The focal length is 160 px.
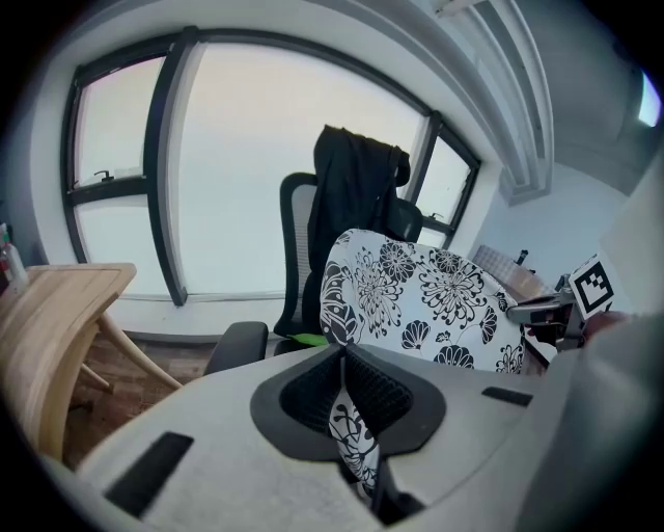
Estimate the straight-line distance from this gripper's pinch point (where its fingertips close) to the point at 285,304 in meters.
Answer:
0.40

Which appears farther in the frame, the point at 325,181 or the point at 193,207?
the point at 193,207

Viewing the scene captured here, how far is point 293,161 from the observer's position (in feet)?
2.54

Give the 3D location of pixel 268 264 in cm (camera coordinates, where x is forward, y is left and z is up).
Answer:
(104.4, 46.6, 1.1)

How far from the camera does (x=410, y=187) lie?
1.07 m

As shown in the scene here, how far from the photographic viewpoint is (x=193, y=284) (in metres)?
0.90

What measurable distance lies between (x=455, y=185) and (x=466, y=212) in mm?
352

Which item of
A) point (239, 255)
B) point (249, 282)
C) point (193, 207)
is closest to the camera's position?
point (193, 207)

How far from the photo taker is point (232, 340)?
0.22 meters

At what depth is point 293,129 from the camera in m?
0.68

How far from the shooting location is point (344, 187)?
0.45 m

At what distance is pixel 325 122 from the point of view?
707 mm

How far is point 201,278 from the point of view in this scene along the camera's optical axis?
91.1 cm

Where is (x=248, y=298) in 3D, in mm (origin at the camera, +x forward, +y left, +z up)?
(1072, 645, -244)

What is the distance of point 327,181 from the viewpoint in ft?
1.40

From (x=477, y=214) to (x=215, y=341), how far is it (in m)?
2.54

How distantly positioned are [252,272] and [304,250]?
2.478 ft

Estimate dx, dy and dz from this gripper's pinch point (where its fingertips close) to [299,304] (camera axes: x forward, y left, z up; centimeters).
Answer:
(37.3, 12.1, -7.0)

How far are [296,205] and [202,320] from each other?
0.97 metres

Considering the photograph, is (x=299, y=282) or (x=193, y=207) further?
(x=193, y=207)

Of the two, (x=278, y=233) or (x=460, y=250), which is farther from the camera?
(x=460, y=250)

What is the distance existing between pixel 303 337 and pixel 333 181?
52.9cm

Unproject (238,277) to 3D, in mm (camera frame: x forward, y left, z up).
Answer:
(1011, 688, -84)

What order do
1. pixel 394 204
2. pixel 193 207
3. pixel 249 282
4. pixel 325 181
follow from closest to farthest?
1. pixel 325 181
2. pixel 394 204
3. pixel 193 207
4. pixel 249 282

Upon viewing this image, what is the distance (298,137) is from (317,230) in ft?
2.24

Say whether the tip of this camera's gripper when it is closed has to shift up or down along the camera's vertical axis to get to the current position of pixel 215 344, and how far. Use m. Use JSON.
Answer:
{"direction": "down", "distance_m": 0.431}

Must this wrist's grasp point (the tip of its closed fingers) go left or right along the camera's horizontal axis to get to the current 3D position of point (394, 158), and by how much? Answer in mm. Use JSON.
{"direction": "right", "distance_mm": 203}
